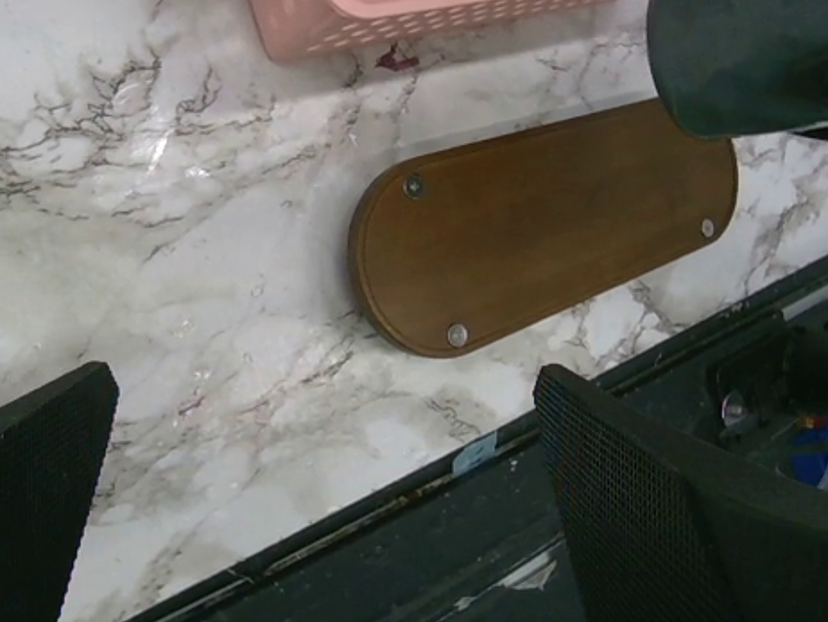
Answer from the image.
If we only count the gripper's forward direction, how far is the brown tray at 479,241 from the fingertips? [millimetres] Approximately 168 mm.
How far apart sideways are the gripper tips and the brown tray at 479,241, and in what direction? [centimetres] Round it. For the brown tray at 479,241: 7 cm to the right.
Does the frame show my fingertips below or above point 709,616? In the frame, the fingertips are above point 709,616.
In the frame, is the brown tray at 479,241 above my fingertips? Yes.
